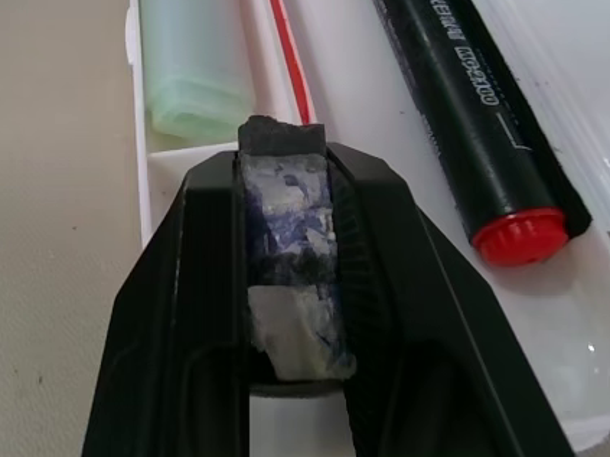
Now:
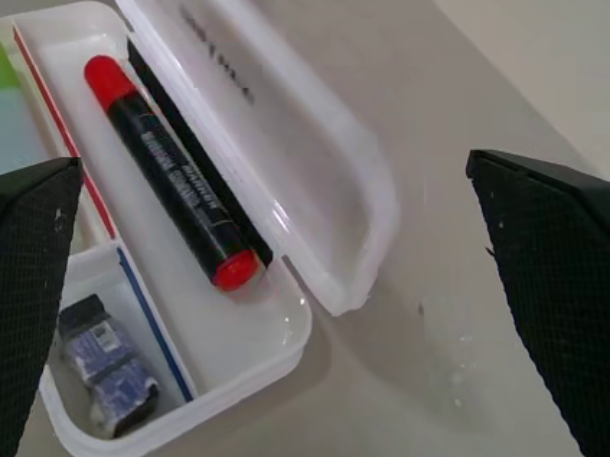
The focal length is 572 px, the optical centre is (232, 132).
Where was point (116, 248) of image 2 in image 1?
hidden
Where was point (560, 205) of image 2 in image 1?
on the gripper
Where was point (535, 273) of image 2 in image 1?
on the gripper
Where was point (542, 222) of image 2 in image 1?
on the gripper
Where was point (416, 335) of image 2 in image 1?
out of view
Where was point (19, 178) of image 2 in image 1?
on the gripper
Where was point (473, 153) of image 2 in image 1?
on the gripper
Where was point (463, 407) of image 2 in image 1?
out of view
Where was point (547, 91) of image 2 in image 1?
out of view
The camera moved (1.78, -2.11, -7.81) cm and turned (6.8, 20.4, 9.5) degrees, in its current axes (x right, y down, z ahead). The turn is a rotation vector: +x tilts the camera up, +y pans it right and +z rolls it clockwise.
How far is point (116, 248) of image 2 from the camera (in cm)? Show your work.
Same point in image 1: hidden, so can't triangulate
Depth ≈ 20.4 cm
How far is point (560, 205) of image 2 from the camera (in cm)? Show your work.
Same point in image 1: it moves with the camera, so can't triangulate
Depth ≈ 7.7 cm
